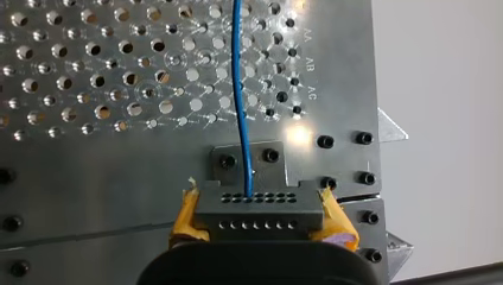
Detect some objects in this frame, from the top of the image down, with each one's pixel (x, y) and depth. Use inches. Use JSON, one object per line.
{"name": "black bolt", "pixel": [281, 96], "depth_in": 10.1}
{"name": "black bolt", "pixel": [365, 138], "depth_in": 10.4}
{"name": "black bolt", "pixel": [324, 141], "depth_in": 10.0}
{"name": "black bolt", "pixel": [271, 156], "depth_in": 9.8}
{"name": "black bolt", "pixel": [228, 162], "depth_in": 9.5}
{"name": "black bolt", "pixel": [6, 176], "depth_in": 8.8}
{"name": "black bolt", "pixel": [367, 178], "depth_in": 10.4}
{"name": "black bolt", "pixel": [326, 182], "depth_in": 10.2}
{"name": "black bolt", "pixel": [370, 217], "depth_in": 10.6}
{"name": "black bolt", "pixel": [12, 223], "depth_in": 8.9}
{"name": "black bolt", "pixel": [374, 255], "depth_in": 10.7}
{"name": "black bolt", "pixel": [19, 268], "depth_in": 9.0}

